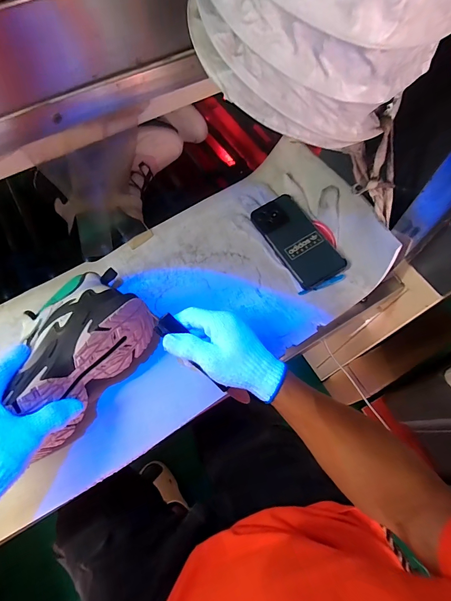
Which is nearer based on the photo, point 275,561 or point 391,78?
point 391,78

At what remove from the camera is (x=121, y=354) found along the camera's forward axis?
0.420m

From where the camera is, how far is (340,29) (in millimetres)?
205

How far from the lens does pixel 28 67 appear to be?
0.576 meters

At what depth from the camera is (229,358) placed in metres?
0.391

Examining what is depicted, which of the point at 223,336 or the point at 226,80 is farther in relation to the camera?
the point at 223,336

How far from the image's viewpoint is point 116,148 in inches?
16.98

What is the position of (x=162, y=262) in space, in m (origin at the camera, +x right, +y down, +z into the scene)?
(-0.104, -0.062, 0.544)

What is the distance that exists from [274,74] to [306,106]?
0.117 feet

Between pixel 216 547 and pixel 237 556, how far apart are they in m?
0.050

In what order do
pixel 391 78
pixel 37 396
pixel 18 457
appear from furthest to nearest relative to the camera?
1. pixel 37 396
2. pixel 18 457
3. pixel 391 78

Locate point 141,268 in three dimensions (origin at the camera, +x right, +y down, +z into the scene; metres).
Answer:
(-0.137, -0.052, 0.546)

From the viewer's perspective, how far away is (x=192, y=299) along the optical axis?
519mm

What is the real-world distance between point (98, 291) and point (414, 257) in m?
0.449

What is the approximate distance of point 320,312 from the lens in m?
0.510

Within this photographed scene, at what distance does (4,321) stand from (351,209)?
1.839 feet

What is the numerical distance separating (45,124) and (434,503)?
1.891 feet

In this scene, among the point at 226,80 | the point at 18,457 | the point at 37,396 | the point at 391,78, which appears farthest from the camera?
the point at 37,396

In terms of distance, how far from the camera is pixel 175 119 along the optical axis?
614 mm

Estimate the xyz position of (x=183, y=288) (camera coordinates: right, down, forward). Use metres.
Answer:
(-0.066, -0.020, 0.527)

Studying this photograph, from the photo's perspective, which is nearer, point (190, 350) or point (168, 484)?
point (190, 350)

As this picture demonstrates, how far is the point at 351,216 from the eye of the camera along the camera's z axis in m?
0.510

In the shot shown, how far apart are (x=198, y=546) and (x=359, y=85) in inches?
22.90
